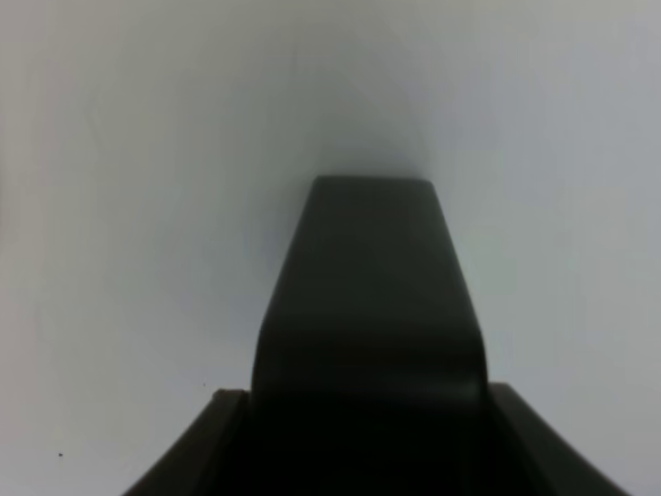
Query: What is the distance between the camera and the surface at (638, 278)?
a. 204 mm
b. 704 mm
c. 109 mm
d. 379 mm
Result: a
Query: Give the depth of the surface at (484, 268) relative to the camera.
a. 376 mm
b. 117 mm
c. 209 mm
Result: c
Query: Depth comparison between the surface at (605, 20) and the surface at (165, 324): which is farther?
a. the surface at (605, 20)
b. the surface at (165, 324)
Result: b
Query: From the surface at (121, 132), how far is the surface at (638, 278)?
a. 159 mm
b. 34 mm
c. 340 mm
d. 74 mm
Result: a
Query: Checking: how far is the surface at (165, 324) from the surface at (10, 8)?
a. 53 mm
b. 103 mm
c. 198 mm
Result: b
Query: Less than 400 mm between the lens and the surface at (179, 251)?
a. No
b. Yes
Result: b
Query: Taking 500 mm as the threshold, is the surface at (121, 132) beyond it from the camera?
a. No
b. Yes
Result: a
